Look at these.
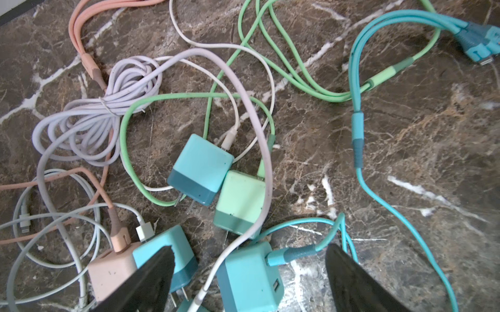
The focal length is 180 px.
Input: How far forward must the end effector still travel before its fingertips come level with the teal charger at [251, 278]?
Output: 1.6 cm
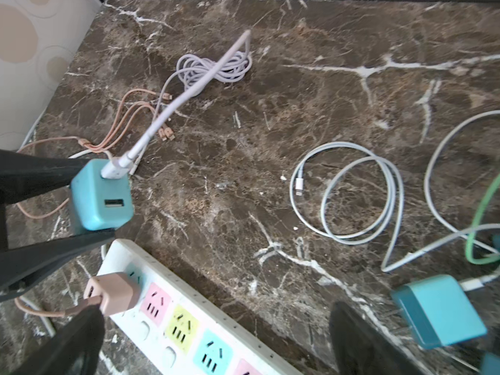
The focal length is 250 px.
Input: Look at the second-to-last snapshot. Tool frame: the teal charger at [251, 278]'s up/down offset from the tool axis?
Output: Down 5.0 cm
